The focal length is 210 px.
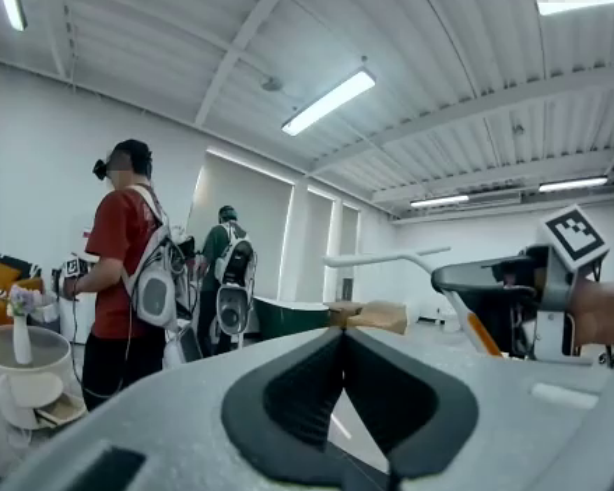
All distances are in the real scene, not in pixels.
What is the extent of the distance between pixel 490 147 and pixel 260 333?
13.980 feet

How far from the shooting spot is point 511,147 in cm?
191.5

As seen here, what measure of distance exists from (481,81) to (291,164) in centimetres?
282.7

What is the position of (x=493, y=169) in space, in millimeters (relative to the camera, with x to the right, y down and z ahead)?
(3025, -1202, 2518)

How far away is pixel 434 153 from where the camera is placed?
102.09 inches

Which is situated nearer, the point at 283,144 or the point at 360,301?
the point at 283,144

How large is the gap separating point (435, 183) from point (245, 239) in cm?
342.7

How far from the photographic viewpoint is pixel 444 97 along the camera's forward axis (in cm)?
156.7

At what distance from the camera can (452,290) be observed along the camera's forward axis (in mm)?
199

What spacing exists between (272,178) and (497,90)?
3.359 meters

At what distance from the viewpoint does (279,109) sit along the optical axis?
7.469 ft

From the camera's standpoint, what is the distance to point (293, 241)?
3.698 meters

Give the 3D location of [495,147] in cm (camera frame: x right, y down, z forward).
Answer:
(259.6, -133.6, 203.6)

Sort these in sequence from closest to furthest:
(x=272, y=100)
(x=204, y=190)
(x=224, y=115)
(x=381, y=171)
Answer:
(x=272, y=100) → (x=224, y=115) → (x=204, y=190) → (x=381, y=171)

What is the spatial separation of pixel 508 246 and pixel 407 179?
8.172ft

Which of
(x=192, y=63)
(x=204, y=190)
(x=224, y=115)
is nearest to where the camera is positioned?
(x=192, y=63)

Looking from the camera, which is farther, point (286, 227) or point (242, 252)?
point (286, 227)

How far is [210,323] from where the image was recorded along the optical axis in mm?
2138

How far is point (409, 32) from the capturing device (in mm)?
1025

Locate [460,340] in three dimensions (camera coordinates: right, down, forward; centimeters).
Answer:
(263.9, 177.5, 301.5)

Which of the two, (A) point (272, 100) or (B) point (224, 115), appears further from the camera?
(B) point (224, 115)

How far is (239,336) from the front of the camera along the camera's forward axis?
8.392ft

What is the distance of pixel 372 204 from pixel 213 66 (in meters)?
4.050
